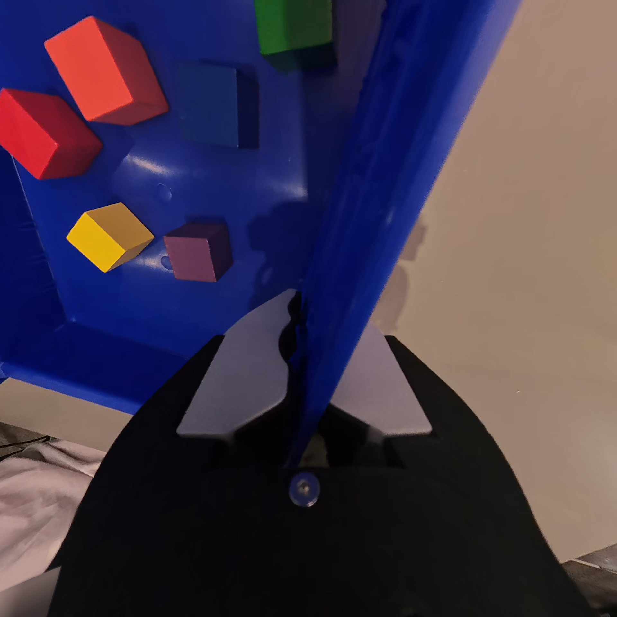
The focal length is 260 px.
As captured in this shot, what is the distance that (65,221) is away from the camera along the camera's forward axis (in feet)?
0.54

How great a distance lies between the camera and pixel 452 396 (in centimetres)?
7.4

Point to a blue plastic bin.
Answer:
(350, 200)

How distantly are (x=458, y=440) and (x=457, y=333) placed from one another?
0.397ft

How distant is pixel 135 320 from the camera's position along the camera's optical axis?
0.20 metres

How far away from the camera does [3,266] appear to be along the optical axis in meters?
0.16

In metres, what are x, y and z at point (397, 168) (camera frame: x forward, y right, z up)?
(0.047, 0.016, 0.026)

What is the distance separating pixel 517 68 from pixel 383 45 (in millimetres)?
60

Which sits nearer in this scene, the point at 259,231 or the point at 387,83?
the point at 387,83

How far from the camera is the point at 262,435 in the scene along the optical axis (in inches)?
2.72

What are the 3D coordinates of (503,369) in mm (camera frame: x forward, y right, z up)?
(176, 132, -41)

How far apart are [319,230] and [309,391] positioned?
94 millimetres

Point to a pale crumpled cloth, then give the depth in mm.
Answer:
[33, 494], 376 mm

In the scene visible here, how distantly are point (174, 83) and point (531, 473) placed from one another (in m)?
0.38

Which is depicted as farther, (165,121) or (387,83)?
(165,121)

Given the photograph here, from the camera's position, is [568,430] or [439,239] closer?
[439,239]

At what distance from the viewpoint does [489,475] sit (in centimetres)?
5.6

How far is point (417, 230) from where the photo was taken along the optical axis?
0.14 metres

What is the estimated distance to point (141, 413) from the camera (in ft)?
0.23
